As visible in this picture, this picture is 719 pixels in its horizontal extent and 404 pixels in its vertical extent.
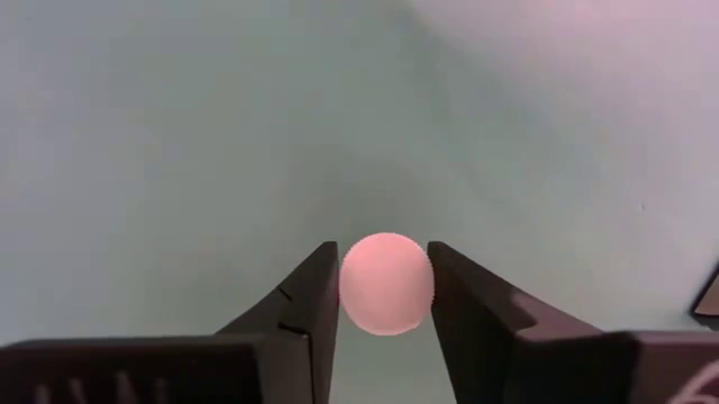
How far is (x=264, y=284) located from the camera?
0.153 meters

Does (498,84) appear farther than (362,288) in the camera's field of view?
Yes

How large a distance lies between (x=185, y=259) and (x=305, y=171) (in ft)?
0.205

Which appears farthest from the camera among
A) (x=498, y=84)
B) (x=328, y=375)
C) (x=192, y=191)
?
(x=498, y=84)

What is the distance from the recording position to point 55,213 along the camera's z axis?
0.150 meters

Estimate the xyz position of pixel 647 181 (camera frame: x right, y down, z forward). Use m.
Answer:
(0.145, -0.009, 0.181)

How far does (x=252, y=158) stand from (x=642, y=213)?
0.188 m

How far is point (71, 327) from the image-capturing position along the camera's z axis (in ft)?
0.467

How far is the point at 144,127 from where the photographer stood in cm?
16.1

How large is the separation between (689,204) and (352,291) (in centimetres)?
18.8

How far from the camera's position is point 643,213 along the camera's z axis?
0.580 ft

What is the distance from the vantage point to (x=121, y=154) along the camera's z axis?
6.20 inches

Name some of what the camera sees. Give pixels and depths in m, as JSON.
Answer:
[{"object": "small white-capped bottle", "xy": [385, 284], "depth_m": 0.095}]

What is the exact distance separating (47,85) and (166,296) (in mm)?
108

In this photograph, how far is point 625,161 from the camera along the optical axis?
18.2cm

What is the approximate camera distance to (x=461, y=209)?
0.553ft

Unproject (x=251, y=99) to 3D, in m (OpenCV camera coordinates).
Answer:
(-0.049, -0.046, 0.168)

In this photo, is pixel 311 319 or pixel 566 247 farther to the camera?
pixel 566 247
